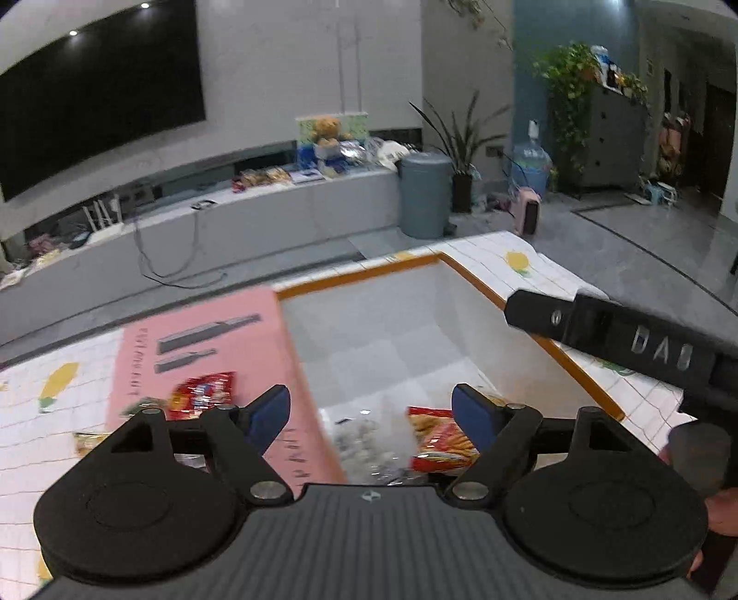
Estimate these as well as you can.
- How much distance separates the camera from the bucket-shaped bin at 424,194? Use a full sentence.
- The bucket-shaped bin at 424,194 lies at roughly 59 inches from the camera.
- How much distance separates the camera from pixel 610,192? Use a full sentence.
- Pixel 610,192 lies at roughly 97 inches from the camera.
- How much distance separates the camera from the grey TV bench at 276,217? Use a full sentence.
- The grey TV bench at 276,217 lies at roughly 58 inches from the camera.
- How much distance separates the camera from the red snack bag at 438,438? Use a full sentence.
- The red snack bag at 438,438 lies at roughly 12 inches from the camera.
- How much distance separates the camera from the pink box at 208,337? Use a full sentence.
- The pink box at 208,337 lies at roughly 18 inches from the camera.
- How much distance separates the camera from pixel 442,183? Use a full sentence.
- Pixel 442,183 lies at roughly 58 inches from the camera.
